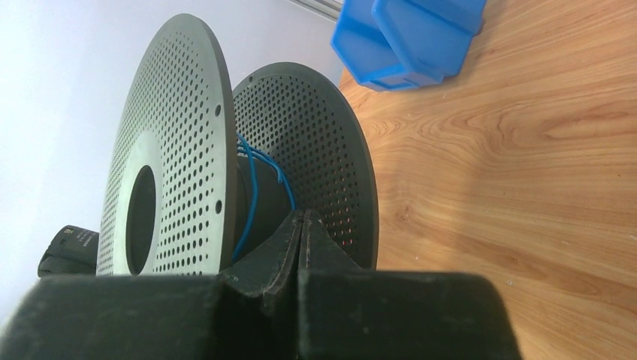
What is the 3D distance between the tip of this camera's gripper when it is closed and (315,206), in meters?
0.010

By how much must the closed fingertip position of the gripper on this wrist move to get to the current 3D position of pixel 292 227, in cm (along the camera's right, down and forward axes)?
(-0.2, 0.0, -3.3)

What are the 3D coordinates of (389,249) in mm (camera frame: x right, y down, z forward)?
(83, 80, 362)

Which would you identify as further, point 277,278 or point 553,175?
point 553,175

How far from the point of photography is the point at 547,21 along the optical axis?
24.8cm

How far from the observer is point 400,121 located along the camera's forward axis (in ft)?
1.394

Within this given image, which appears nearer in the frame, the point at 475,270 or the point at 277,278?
the point at 277,278

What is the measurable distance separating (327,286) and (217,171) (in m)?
0.081

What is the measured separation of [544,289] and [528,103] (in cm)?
13.7

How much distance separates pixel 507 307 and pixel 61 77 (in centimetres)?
82.3

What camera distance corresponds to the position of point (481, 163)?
27.1 centimetres

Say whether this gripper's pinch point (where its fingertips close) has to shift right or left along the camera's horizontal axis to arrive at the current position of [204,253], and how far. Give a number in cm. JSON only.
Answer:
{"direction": "left", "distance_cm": 3.0}

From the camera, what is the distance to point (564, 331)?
0.580 ft

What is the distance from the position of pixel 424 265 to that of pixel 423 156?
0.389 ft

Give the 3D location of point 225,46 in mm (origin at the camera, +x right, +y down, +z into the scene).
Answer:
(-202, -296, 723)

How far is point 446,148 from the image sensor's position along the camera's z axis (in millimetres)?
320

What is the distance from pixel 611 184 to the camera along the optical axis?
0.176m

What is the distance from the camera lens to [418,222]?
32.9 cm

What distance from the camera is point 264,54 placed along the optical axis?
746 millimetres

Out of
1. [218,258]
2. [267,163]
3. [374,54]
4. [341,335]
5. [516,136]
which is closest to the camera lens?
[341,335]

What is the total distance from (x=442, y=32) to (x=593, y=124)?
170 mm

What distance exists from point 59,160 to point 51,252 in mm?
449

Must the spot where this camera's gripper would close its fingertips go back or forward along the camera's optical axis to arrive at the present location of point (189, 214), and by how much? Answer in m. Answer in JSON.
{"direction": "back", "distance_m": 0.031}

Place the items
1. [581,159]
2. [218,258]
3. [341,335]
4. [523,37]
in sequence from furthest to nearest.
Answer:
[523,37] → [581,159] → [218,258] → [341,335]

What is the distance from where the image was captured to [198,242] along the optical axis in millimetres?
110

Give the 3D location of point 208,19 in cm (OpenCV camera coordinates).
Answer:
(-23.7, -35.1, 71.0)

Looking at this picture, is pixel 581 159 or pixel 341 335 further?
pixel 581 159
